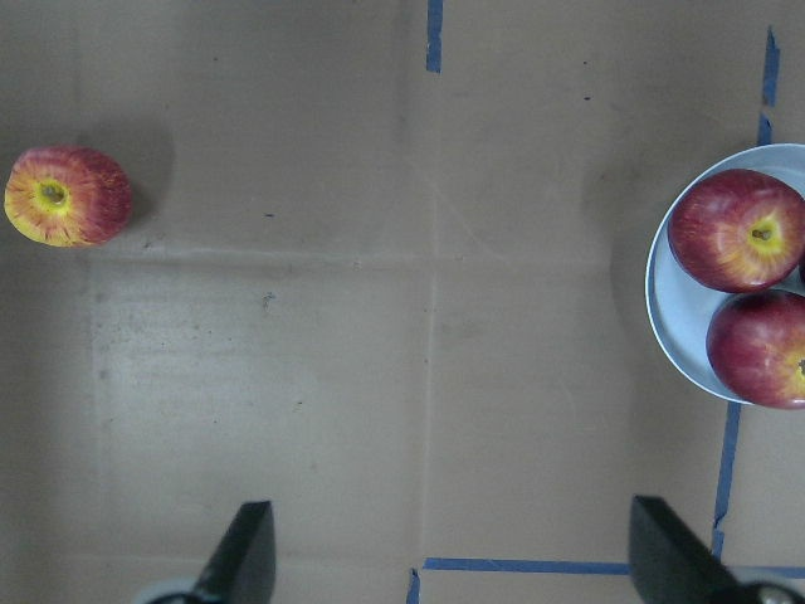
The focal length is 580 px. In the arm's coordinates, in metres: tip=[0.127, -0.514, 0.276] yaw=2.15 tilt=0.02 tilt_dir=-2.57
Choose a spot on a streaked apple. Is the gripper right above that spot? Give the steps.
Streaked apple: at (68, 194)
Spot straight below the gripper: (424, 351)
Error right in the image ≈ -0.221 m
Error up in the image ≈ 0.115 m
Image right, in the arm's axes = (cos(yaw), sin(yaw)) = (cos(2.15), sin(2.15)) = (-0.547, 0.837)
Image up, in the arm's axes = (-sin(yaw), cos(yaw)) = (-0.837, -0.547)
Move = error right * image right + error up * image up = -0.221 * (-0.547, 0.837) + 0.115 * (-0.837, -0.547) = (0.025, -0.248) m
New position = tip + move = (0.127, -0.514) + (0.025, -0.248) = (0.152, -0.762) m
Length of the move = sqrt(0.025^2 + (-0.248)^2) = 0.249 m
Lined up (within 0.02 m)? 0.249 >= 0.02, so no
